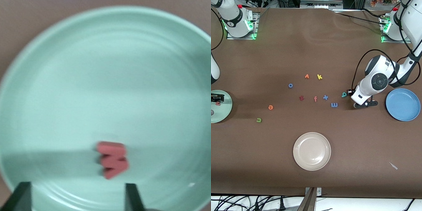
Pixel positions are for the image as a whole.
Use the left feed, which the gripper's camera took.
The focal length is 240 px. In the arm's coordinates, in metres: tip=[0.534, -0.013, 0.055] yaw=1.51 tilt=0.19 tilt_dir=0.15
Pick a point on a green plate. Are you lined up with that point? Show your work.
Green plate: pixel (56, 69)
Spot straight below the gripper: (80, 157)
Offset right in the image ≈ -0.016 m
Offset up in the image ≈ 0.079 m
Image right, in the arm's axes = (cos(yaw), sin(yaw)) = (cos(1.51), sin(1.51)) = (0.061, 0.998)
Image up, in the arm's axes = (-sin(yaw), cos(yaw)) = (-0.998, 0.061)
Move = offset right × image right + offset up × image up = -0.016 × (0.061, 0.998) + 0.079 × (-0.998, 0.061) = (-0.080, -0.011) m
Target = tip + move = (0.534, -0.013) + (-0.080, -0.011) = (0.454, -0.024) m
Length of the move = √((-0.080)² + (-0.011)²) = 0.081 m
Lined up (within 0.02 m)? 0.081 ≥ 0.02, so no
